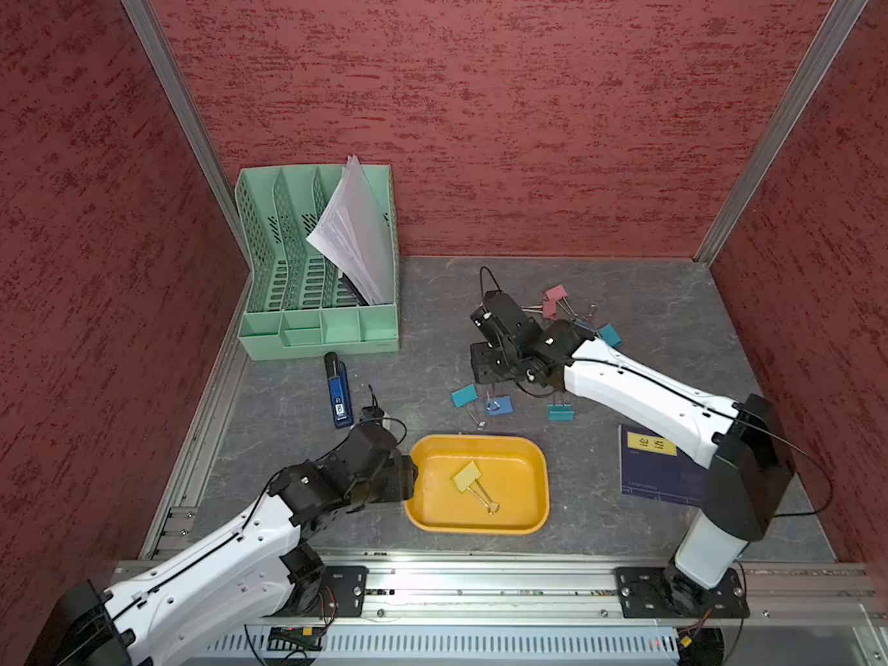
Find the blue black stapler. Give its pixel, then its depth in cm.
(339, 380), 95.0 cm
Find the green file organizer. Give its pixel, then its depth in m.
(297, 304), 1.120 m
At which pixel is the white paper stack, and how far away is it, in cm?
(352, 236), 95.1 cm
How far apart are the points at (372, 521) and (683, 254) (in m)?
1.018
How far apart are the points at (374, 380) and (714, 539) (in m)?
0.671
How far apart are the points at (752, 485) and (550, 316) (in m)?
0.676
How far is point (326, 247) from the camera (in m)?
0.906
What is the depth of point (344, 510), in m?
0.605
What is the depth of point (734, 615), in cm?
73.3
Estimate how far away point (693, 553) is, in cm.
61.6
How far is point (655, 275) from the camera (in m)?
1.209
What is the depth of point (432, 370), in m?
1.021
